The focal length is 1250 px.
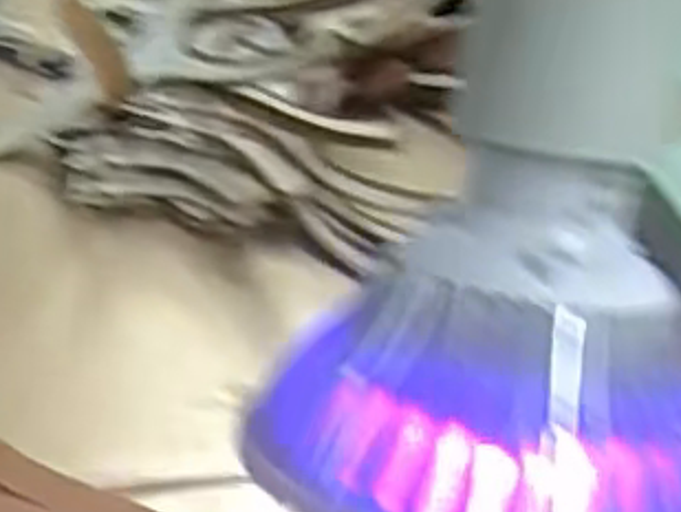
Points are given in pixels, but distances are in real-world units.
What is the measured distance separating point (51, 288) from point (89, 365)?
5.1 cm

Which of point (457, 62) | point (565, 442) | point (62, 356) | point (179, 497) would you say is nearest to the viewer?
point (565, 442)

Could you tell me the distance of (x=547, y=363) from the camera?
0.20 meters

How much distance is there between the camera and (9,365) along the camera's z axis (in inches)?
23.90

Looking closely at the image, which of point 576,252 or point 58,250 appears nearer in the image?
point 576,252

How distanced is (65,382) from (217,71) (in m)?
0.19

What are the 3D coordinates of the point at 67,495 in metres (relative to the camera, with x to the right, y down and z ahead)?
(-0.115, 0.101, 0.515)

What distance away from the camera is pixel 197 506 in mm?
529

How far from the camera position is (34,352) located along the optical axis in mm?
612

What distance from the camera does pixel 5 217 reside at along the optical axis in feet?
2.13

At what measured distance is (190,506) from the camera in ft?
1.74

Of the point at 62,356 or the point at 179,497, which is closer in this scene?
the point at 179,497

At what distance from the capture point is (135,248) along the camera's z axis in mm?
655

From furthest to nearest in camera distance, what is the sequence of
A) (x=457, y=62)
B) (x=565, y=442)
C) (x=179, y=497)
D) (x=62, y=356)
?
(x=457, y=62) → (x=62, y=356) → (x=179, y=497) → (x=565, y=442)

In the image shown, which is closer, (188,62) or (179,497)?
(179,497)

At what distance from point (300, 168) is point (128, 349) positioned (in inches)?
5.43

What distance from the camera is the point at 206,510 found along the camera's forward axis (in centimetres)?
52.7

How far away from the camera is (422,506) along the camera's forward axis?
199 mm

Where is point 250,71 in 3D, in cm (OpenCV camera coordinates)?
(-4.8, -9.7, 66.5)

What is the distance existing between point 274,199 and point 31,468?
0.21m

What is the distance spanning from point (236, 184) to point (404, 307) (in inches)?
18.55

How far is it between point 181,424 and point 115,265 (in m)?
0.11

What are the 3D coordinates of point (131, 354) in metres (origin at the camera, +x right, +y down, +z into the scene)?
(-0.103, 0.048, 0.609)
